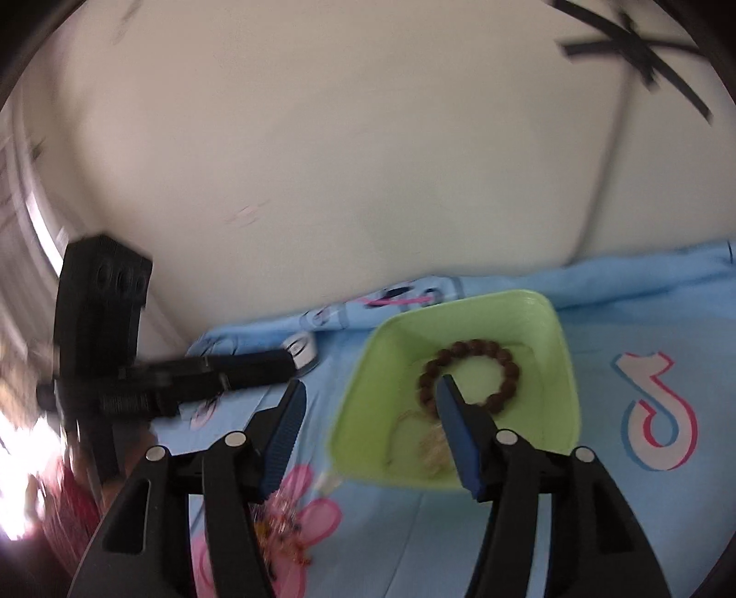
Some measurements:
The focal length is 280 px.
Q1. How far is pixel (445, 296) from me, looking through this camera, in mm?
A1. around 293 mm

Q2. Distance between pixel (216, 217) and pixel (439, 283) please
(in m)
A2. around 0.347 m

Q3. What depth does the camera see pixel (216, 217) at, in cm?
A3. around 37.9 cm

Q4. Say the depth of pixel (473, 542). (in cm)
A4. around 13.4 cm

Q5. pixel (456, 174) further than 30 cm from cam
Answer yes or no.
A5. no

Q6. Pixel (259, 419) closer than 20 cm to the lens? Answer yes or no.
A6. yes

